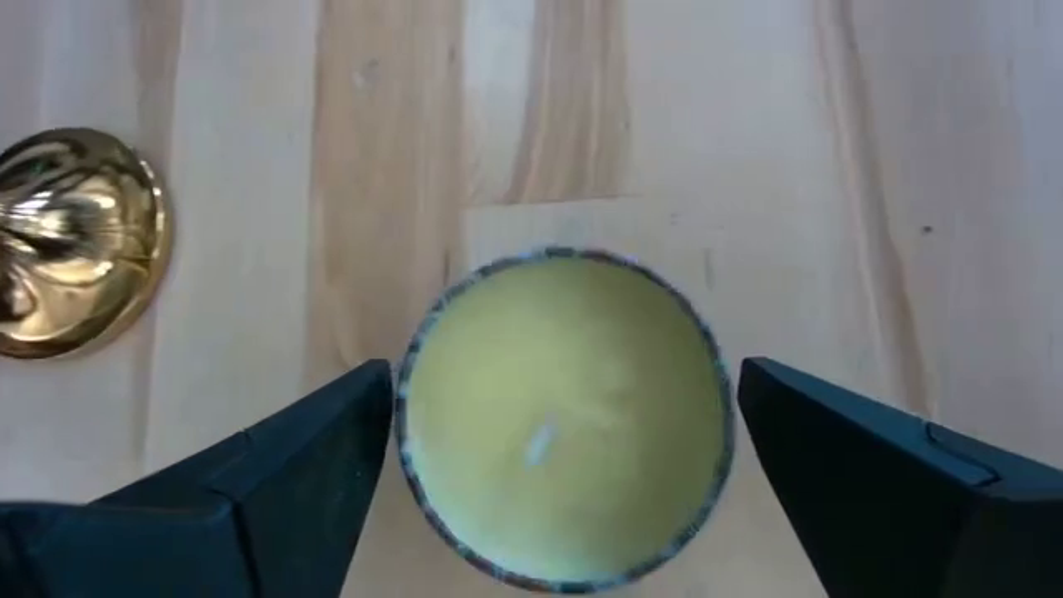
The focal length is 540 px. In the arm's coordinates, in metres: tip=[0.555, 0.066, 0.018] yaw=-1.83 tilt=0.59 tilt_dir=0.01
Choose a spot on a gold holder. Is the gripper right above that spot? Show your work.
Gold holder: at (87, 226)
Where the gripper would land: (581, 386)
Offset right in the picture: about -0.129 m
Offset up in the picture: about 0.041 m
Picture right, in the arm's axes = (cos(yaw), sin(yaw)) = (cos(-1.83), sin(-1.83)) = (-0.256, -0.967)
Picture up, in the arm's axes = (-sin(yaw), cos(yaw)) = (0.967, -0.256)
Move = offset right * picture right + offset up * picture up = -0.129 * (-0.256, -0.967) + 0.041 * (0.967, -0.256) = (0.073, 0.114) m
Target = tip + move = (0.555, 0.066) + (0.073, 0.114) = (0.628, 0.180) m
Length of the move = sqrt(0.073^2 + 0.114^2) = 0.135 m
Lined up (within 0.02 m)? 0.135 >= 0.02, so no
